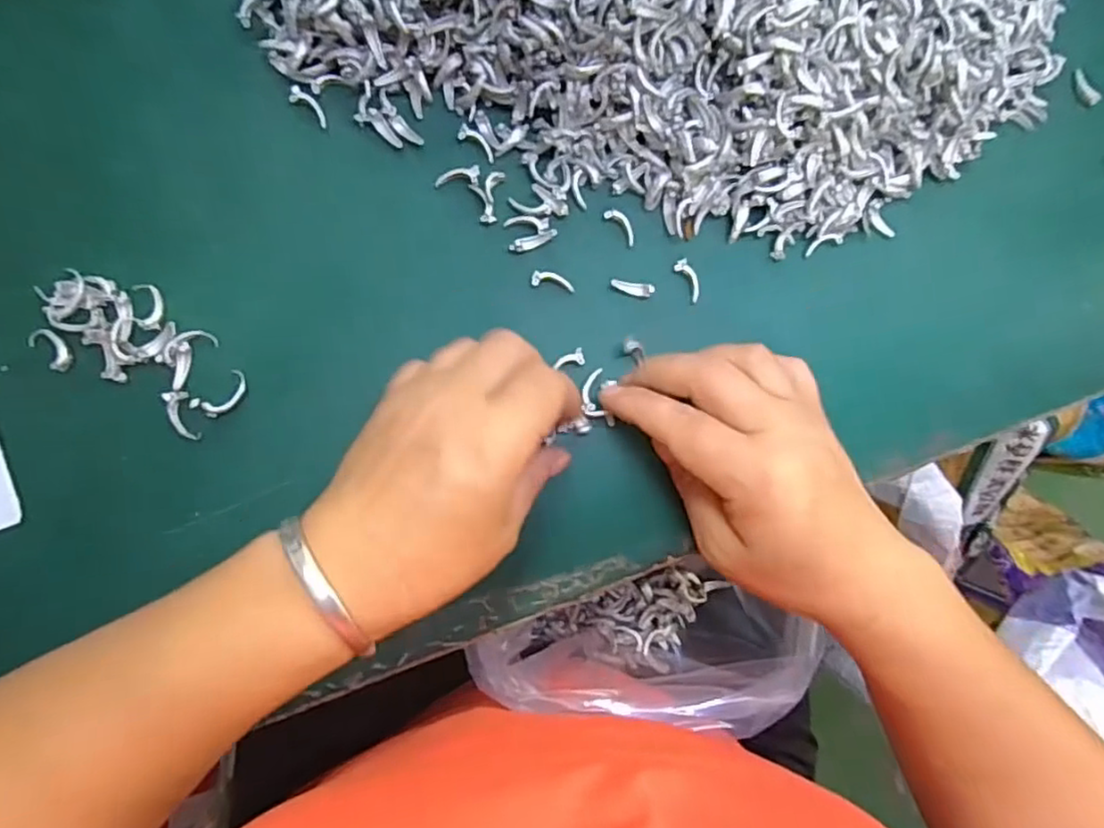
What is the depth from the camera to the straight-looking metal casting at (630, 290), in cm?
29.9
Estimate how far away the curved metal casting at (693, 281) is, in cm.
30.3
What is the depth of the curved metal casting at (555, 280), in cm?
29.6
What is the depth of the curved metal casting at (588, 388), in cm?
29.0
